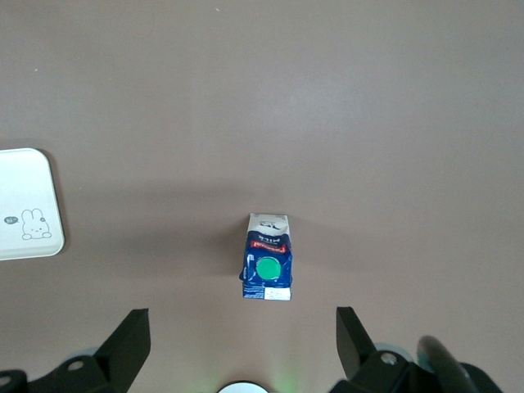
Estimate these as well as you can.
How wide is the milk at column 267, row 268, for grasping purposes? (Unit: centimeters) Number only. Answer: 7.1
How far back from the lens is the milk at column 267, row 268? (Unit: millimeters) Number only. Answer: 456
